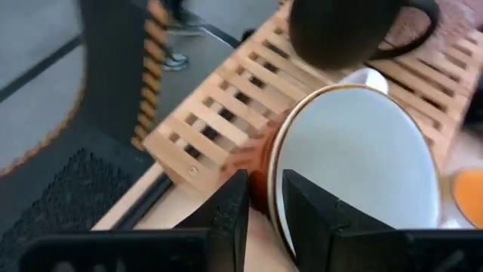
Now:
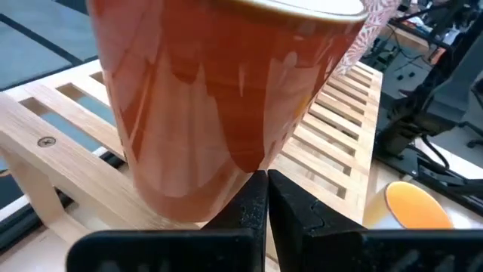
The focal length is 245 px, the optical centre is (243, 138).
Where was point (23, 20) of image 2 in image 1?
out of view
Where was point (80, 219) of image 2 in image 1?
hidden
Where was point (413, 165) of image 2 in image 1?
out of view
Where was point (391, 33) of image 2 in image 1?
out of view
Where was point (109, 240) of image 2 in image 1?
on the gripper
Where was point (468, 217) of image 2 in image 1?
out of view
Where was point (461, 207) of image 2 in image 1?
out of view
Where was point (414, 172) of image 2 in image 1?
out of view
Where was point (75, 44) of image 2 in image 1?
out of view
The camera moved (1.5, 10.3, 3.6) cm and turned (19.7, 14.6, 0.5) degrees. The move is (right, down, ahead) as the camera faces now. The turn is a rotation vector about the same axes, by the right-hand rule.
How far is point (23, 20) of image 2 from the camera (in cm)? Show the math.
Same point in image 1: out of view, so can't triangulate
Depth by eye ≈ 201.1 cm
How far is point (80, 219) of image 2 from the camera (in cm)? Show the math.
Same point in image 1: hidden, so can't triangulate
Depth by eye ≈ 28.0 cm
